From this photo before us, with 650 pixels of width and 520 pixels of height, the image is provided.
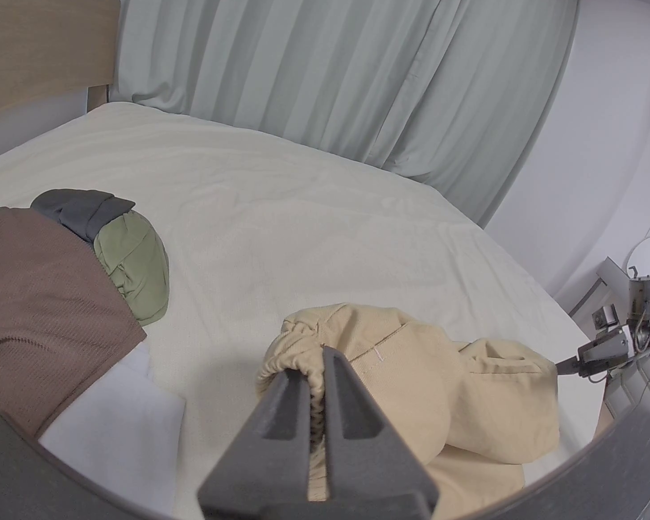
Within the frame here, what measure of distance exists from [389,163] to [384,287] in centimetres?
116.3

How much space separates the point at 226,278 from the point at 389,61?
4.203ft

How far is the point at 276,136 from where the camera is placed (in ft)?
3.441

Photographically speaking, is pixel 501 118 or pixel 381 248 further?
pixel 501 118

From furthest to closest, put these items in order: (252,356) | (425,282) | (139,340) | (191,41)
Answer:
(191,41), (425,282), (252,356), (139,340)

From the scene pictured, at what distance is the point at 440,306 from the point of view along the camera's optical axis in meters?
0.419

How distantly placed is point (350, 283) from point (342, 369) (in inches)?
11.85

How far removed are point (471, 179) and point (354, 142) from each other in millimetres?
1007

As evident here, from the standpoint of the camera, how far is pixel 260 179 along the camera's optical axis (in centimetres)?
55.4

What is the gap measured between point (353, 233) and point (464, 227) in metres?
0.757

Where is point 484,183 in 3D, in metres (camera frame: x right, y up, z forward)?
(1.283, 0.570, 1.576)

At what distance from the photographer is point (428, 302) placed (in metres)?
0.414

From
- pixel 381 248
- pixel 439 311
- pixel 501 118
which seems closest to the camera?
pixel 439 311

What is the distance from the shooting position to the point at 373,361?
0.350ft

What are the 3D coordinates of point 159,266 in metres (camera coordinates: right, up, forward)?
(-0.193, -0.012, 0.235)

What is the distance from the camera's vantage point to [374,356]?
0.356 feet

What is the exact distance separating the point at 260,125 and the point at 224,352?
111.2 centimetres

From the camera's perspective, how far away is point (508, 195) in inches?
64.47

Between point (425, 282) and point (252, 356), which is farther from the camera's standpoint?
point (425, 282)

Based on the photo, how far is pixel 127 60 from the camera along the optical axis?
524 mm

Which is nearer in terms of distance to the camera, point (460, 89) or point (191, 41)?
point (191, 41)

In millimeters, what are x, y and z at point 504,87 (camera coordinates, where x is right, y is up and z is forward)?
(1237, 1103, 1054)

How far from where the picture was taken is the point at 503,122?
123.9 centimetres
